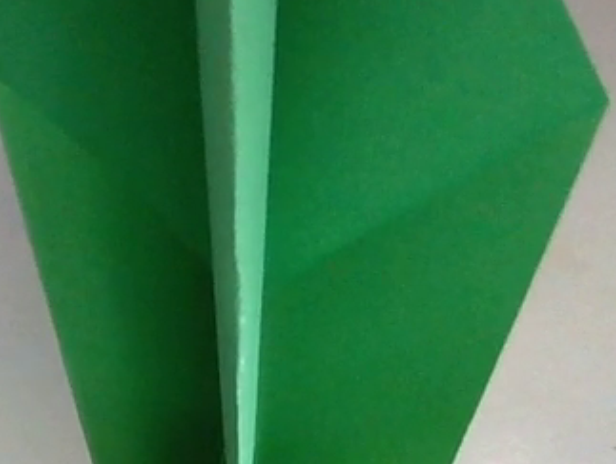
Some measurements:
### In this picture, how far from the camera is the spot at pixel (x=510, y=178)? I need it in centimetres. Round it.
About 7 cm

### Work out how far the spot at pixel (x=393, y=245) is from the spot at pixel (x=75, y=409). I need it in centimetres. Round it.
About 7 cm

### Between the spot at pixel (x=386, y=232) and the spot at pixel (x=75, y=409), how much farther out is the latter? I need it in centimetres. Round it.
About 4 cm

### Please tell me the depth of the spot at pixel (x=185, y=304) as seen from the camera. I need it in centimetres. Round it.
About 7 cm

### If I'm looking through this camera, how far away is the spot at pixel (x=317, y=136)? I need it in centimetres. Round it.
About 7 cm

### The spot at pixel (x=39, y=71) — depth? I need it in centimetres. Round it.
About 6 cm

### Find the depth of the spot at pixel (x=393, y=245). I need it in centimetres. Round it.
About 7 cm

